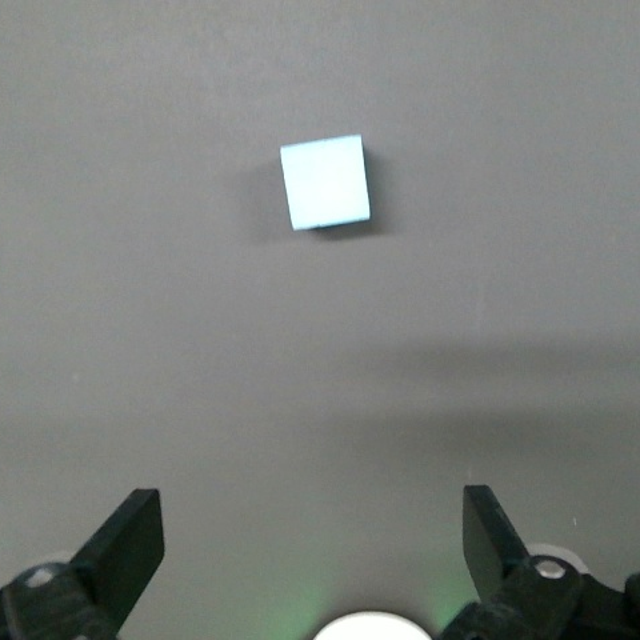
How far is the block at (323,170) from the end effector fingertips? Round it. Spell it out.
Twenty-eight centimetres.
